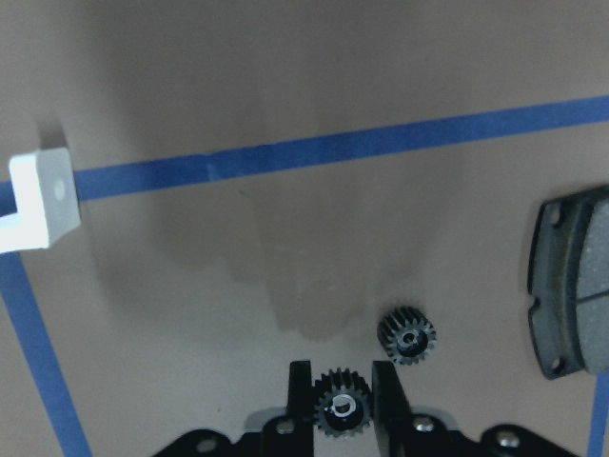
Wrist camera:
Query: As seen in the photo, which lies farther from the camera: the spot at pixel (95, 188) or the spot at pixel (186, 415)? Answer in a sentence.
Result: Between the spot at pixel (95, 188) and the spot at pixel (186, 415), the more distant from the lens is the spot at pixel (186, 415).
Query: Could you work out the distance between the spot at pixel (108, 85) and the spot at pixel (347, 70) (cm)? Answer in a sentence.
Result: The real-world distance between the spot at pixel (108, 85) and the spot at pixel (347, 70) is approximately 7.5 cm.
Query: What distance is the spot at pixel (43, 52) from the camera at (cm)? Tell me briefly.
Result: The spot at pixel (43, 52) sits 12.5 cm from the camera.
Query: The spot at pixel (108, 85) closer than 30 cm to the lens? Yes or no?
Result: yes
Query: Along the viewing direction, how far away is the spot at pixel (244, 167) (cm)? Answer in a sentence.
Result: The spot at pixel (244, 167) appears at a camera distance of 14.7 cm.
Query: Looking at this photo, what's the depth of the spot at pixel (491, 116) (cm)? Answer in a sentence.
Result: The picture puts the spot at pixel (491, 116) at a depth of 16.1 cm.
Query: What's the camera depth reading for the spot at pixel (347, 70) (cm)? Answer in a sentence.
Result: Seen from the camera, the spot at pixel (347, 70) lies at a depth of 14.5 cm.
